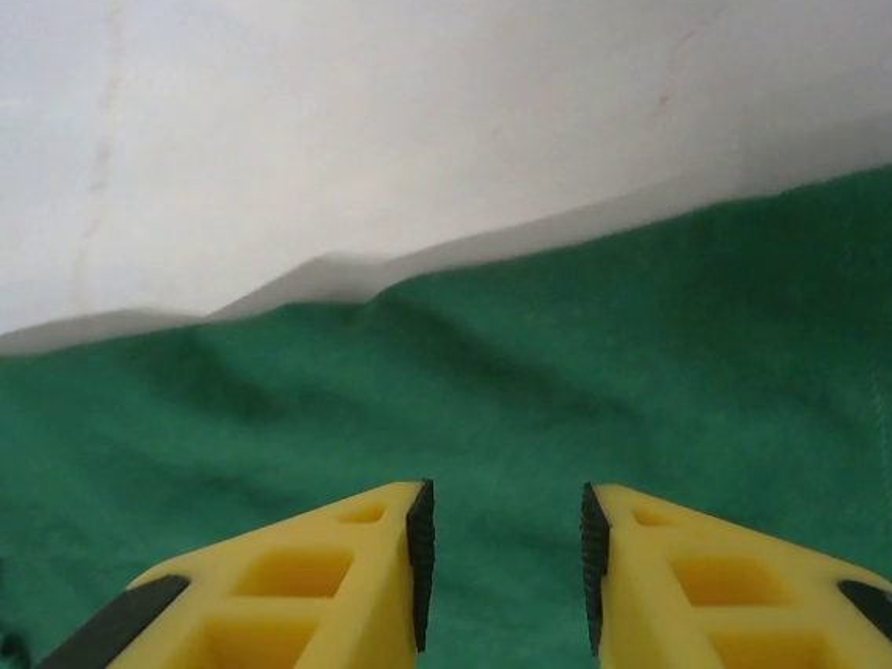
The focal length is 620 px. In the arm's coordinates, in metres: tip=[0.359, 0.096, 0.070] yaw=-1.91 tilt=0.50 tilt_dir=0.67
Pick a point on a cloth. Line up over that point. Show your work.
Cloth: at (707, 339)
Spot straight below the gripper: (599, 404)
Gap right in the picture ~ 0.021 m
Gap up in the picture ~ 0.018 m
Picture right, in the arm's axes = (cos(yaw), sin(yaw)) = (cos(-1.91), sin(-1.91)) = (-0.333, -0.943)
Picture up, in the arm's axes = (-sin(yaw), cos(yaw)) = (0.943, -0.333)
Move = gap right * picture right + gap up * picture up = 0.021 * (-0.333, -0.943) + 0.018 * (0.943, -0.333) = (0.010, -0.026) m
Target = tip + move = (0.359, 0.096) + (0.010, -0.026) = (0.369, 0.070) m
Length of the move = sqrt(0.010**2 + (-0.026)**2) = 0.028 m
Lined up already (within 0.02 m)? 0.028 >= 0.02, so no
